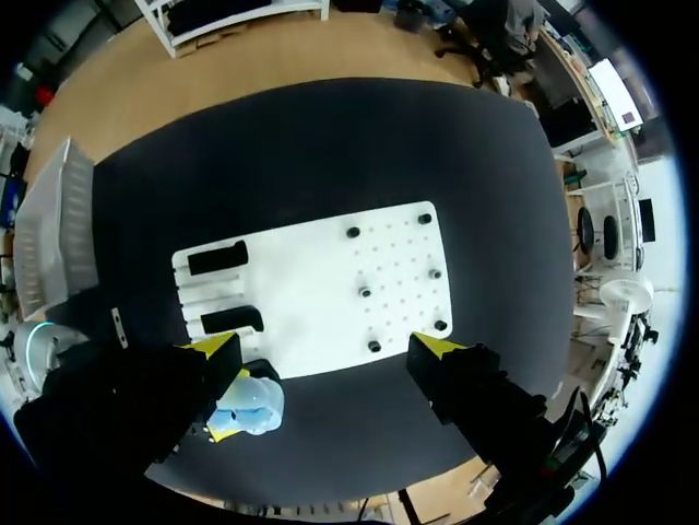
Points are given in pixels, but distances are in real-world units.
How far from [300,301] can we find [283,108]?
222 millimetres

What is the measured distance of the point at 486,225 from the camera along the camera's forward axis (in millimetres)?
254

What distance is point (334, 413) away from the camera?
23.2cm

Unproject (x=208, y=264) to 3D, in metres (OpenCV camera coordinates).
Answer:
(-0.118, 0.008, 0.195)

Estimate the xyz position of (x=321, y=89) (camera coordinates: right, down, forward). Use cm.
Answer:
(-1.6, -21.0, 23.8)

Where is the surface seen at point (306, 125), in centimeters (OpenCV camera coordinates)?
(-3.2, -14.9, 23.4)

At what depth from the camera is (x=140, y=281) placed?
8.26 inches

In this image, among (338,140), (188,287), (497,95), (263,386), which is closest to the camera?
(263,386)

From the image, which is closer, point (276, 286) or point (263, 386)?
point (263, 386)

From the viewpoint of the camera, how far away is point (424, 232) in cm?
23.8

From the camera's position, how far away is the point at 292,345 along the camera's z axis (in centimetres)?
22.2

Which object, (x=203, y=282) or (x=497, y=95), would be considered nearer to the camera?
(x=203, y=282)

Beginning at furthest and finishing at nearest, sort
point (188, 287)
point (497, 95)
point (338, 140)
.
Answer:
point (497, 95) → point (338, 140) → point (188, 287)

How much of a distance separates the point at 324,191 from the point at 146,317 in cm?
26.6

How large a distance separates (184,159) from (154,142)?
7.3 cm

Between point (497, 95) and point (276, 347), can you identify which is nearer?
point (276, 347)

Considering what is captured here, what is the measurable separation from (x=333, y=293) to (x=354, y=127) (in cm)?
18.8

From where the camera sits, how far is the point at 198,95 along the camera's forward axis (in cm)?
93.4

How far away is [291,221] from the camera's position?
0.23m

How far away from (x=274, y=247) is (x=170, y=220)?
134 mm

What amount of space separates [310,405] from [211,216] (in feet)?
0.79

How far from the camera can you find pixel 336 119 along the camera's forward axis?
23.8 cm

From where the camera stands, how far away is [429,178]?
24.6 centimetres
